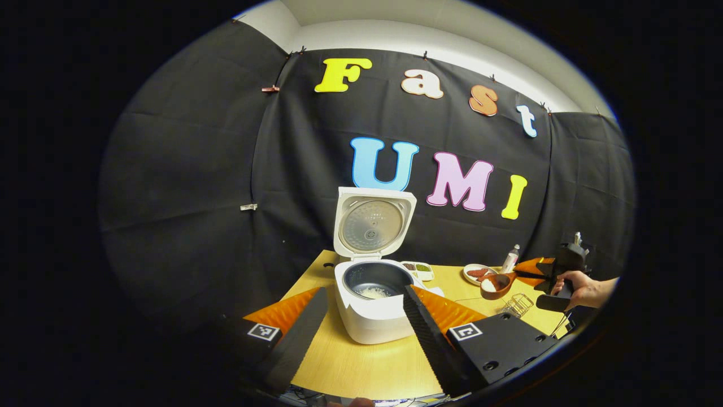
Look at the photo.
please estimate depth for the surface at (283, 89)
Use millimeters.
approx. 741 millimetres

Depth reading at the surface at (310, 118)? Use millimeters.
approx. 799 millimetres

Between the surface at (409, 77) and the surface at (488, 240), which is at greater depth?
the surface at (488, 240)

